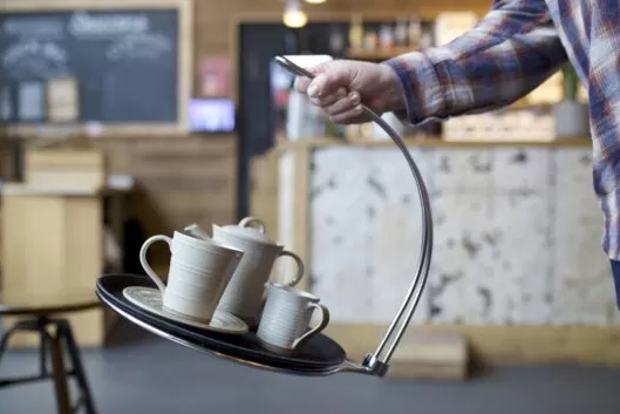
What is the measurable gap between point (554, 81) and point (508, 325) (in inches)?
108

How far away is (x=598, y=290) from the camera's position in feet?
11.3

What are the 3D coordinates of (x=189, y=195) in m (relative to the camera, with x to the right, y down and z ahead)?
(-1.09, -0.11, 6.45)

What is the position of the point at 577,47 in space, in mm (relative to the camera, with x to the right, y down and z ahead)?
(306, -182, 819)

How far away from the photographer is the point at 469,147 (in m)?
3.46

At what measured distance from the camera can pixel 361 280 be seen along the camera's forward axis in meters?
3.53

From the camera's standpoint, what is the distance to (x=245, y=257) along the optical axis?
2.63 ft

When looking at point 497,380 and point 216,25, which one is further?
point 216,25

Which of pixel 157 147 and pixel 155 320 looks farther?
pixel 157 147

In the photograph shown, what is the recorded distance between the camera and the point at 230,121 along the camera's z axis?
629 cm

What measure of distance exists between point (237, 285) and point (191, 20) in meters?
5.87

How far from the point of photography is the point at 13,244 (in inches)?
140

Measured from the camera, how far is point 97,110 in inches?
252

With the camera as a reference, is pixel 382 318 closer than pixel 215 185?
Yes

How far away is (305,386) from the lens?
3.02 metres

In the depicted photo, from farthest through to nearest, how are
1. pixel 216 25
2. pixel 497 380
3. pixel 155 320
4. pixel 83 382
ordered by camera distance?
pixel 216 25 → pixel 497 380 → pixel 83 382 → pixel 155 320

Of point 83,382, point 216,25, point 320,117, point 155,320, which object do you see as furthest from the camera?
point 216,25

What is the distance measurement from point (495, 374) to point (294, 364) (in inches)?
112

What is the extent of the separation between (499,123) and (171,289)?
538 cm

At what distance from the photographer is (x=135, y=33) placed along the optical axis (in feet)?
20.8

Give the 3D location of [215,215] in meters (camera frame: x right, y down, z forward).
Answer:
(-0.86, 0.07, 6.45)

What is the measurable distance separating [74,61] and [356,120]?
20.0ft

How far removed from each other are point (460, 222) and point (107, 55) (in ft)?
13.5
